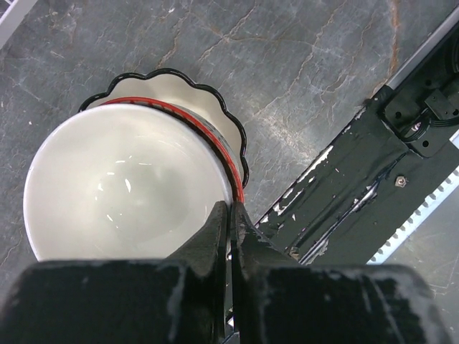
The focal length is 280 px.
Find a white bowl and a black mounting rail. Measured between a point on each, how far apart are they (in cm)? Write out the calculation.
White bowl: at (122, 186), depth ≈ 17.3 cm
Black mounting rail: at (373, 165), depth ≈ 27.2 cm
Gap across the image ≈ 20.6 cm
Depth gap = 27.2 - 17.3 = 9.9 cm
Distance = √(gap across the image² + depth gap²) = √(20.6² + 9.9²) = 22.9 cm
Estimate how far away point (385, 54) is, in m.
0.261
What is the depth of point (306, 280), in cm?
3.2
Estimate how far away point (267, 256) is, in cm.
7.8
